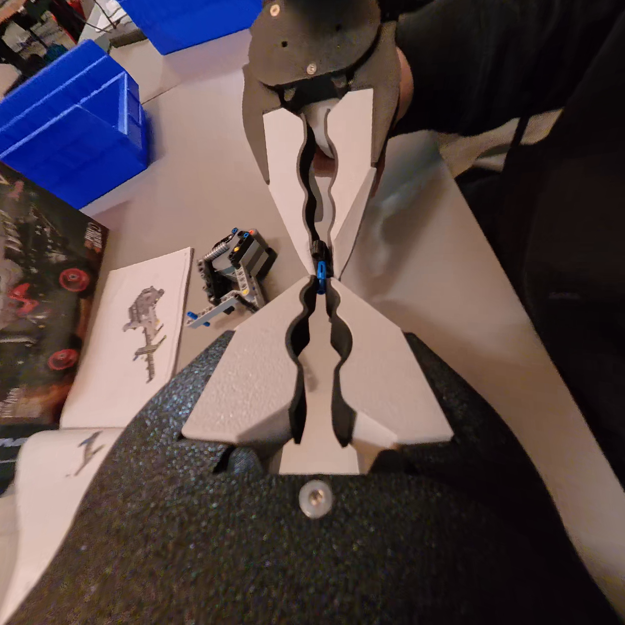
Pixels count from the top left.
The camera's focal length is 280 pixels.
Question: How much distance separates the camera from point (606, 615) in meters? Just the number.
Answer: 0.040

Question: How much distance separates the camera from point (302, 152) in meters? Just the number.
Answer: 0.158

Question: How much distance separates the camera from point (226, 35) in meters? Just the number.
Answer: 0.529

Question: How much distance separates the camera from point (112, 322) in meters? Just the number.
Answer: 0.326

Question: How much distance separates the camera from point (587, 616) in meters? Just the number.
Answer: 0.040

